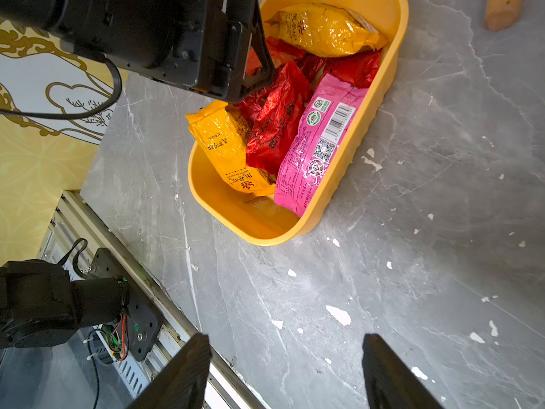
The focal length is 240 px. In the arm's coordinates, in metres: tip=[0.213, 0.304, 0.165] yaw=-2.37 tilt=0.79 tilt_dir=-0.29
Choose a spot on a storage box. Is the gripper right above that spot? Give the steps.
Storage box: at (264, 222)
Going straight down, the gripper lands at: (352, 298)
Offset right in the picture: about -0.093 m
Offset up in the picture: about 0.075 m
Picture right, in the arm's axes = (cos(yaw), sin(yaw)) = (cos(-2.37), sin(-2.37)) = (-0.717, -0.697)
Picture up, in the arm's axes = (-sin(yaw), cos(yaw)) = (0.697, -0.717)
Move = offset right * picture right + offset up * picture up = -0.093 * (-0.717, -0.697) + 0.075 * (0.697, -0.717) = (0.119, 0.011) m
New position = tip + move = (0.213, 0.304) + (0.119, 0.011) = (0.332, 0.315) m
Length of the move = sqrt(0.119^2 + 0.011^2) = 0.120 m
Lined up (within 0.02 m)? 0.120 >= 0.02, so no
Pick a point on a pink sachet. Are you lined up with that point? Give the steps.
Pink sachet: at (331, 108)
Going straight down, the gripper lands at: (352, 298)
Offset right in the picture: about 0.000 m
Offset up in the picture: about 0.162 m
Picture right, in the arm's axes = (cos(yaw), sin(yaw)) = (cos(-2.37), sin(-2.37)) = (-0.717, -0.697)
Picture up, in the arm's axes = (-sin(yaw), cos(yaw)) = (0.697, -0.717)
Move = offset right * picture right + offset up * picture up = 0.000 * (-0.717, -0.697) + 0.162 * (0.697, -0.717) = (0.113, -0.116) m
New position = tip + move = (0.213, 0.304) + (0.113, -0.116) = (0.326, 0.188) m
Length of the move = sqrt(0.113^2 + (-0.116)^2) = 0.162 m
Lined up (within 0.02 m)? 0.162 >= 0.02, so no
